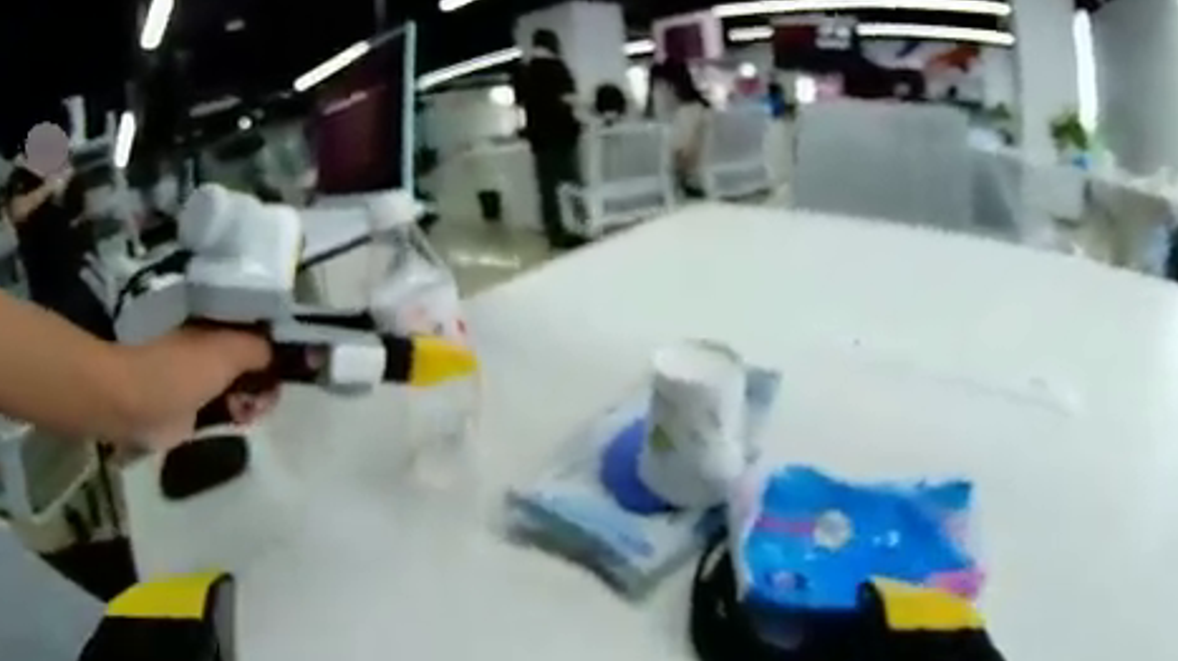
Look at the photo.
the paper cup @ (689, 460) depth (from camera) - 29.1 cm
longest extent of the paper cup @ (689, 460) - 9.7 cm
